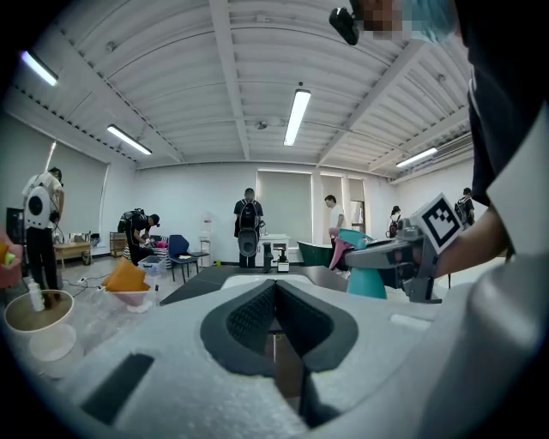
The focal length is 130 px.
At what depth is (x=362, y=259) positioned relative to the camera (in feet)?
0.566

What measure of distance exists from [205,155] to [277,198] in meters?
2.314

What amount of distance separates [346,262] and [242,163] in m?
3.702

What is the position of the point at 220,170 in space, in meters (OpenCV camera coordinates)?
(-1.515, -1.297, 3.310)

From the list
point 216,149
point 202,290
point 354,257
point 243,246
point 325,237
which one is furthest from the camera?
point 325,237

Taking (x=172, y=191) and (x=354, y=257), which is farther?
(x=172, y=191)

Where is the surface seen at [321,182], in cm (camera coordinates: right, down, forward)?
(133.3, -100.9, 355.4)

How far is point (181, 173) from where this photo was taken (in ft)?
10.445

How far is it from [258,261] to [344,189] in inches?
125.30

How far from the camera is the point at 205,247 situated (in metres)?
2.737

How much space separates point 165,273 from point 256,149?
3.536 m

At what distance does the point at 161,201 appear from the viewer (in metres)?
3.055

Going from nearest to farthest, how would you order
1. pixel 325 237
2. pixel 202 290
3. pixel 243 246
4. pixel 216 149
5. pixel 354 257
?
pixel 354 257
pixel 202 290
pixel 243 246
pixel 216 149
pixel 325 237

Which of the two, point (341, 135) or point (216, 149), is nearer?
point (341, 135)

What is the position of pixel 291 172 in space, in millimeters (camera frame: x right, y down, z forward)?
(462, -1266, 3568)

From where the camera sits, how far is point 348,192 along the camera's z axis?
355.6 centimetres

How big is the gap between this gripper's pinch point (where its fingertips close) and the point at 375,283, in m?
0.178

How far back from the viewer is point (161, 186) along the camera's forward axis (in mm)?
3081

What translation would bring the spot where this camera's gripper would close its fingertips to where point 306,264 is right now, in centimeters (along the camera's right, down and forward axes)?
(75.4, 109.2, 286.0)

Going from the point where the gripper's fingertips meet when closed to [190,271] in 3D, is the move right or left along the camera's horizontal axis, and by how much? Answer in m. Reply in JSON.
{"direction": "left", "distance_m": 1.843}

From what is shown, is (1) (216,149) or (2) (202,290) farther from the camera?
(1) (216,149)

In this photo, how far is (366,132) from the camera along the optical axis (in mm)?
2048

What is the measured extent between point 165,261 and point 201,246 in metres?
0.877

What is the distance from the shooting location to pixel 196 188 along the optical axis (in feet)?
10.521

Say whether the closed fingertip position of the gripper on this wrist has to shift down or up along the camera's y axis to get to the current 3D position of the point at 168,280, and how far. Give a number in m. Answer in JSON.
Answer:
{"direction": "down", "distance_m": 1.116}

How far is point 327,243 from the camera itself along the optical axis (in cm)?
344.0

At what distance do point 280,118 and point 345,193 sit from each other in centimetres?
287.6
